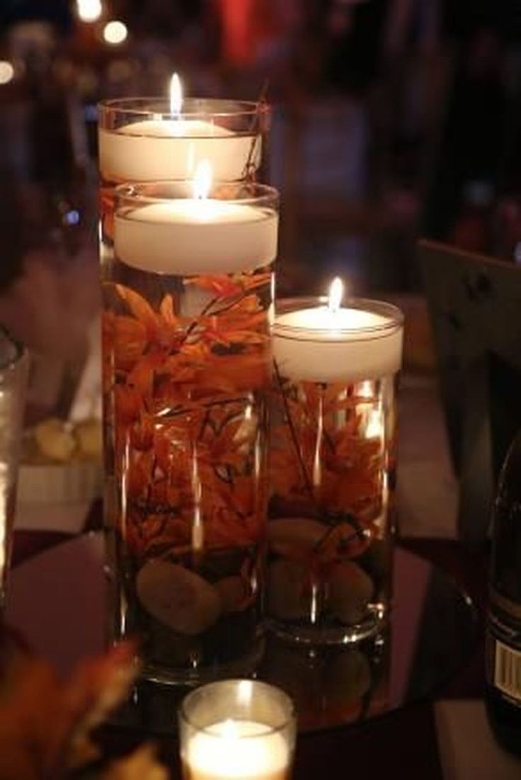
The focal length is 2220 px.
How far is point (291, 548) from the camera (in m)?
1.093
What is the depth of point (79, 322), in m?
1.443
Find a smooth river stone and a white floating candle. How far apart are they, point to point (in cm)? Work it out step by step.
Smooth river stone: at (178, 597), depth ≈ 104.7 cm
White floating candle: at (175, 147), depth ≈ 108.2 cm
Gap in the image plane ≈ 21.6 cm
Depth gap = 108.2 − 104.7 = 3.5 cm
Distance = √(gap in the image plane² + depth gap²) = √(21.6² + 3.5²) = 21.9 cm
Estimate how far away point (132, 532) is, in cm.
105.5
